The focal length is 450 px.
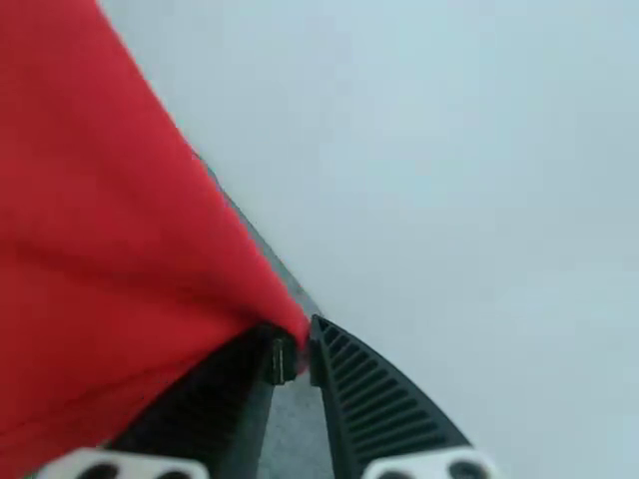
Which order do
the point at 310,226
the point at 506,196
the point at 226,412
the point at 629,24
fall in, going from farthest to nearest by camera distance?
1. the point at 310,226
2. the point at 506,196
3. the point at 629,24
4. the point at 226,412

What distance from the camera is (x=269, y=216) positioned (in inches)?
21.60

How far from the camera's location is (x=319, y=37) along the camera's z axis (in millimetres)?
414

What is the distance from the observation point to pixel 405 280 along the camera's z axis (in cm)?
51.5

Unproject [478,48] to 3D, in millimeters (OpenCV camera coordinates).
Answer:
(136, -155, 377)

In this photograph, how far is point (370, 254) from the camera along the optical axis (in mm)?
524

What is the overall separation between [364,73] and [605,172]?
222mm

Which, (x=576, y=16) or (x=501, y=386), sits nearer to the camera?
(x=576, y=16)

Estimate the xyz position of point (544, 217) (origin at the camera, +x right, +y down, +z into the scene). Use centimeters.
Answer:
(20.9, -1.7, 41.4)

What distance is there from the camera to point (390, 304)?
21.14 inches

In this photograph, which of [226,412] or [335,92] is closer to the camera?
[226,412]

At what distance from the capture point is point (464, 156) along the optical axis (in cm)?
41.9

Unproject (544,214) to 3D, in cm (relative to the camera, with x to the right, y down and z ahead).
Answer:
(20.9, -2.0, 41.3)

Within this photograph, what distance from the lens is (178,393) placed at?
0.092 m

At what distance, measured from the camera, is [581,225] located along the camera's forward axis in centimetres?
40.4

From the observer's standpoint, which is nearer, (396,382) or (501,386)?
(396,382)

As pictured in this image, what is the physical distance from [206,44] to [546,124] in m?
0.324

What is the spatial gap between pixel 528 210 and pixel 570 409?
236 mm

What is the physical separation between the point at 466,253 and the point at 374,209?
0.105m

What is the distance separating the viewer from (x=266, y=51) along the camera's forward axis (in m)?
0.434

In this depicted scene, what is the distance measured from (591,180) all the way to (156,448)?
0.411 meters

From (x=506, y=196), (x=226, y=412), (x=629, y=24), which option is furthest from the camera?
(x=506, y=196)

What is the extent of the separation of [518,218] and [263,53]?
287 mm
